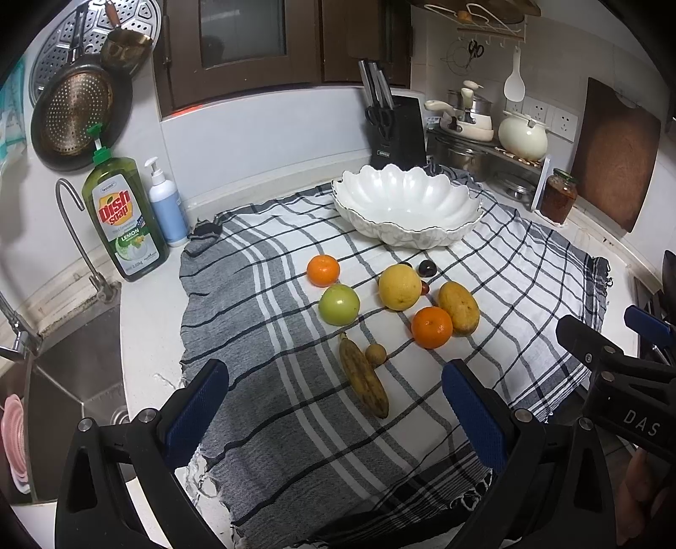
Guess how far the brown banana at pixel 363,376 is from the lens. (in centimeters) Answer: 23.7
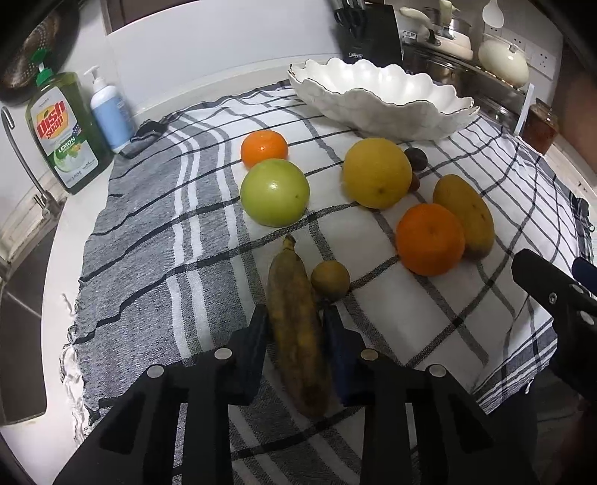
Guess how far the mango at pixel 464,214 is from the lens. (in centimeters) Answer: 13.4
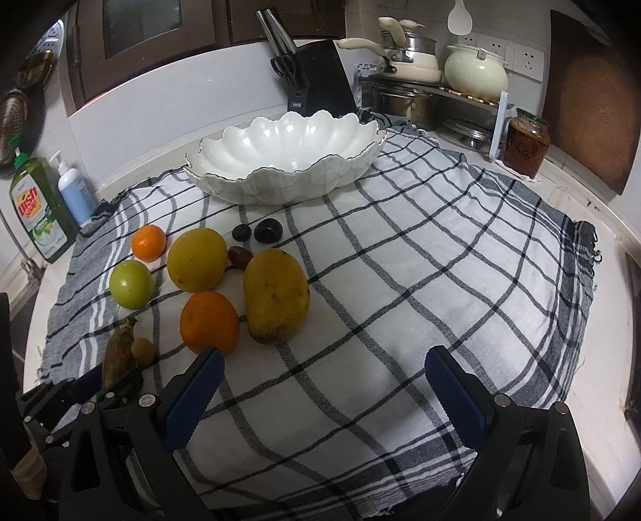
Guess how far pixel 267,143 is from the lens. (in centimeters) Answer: 39.7
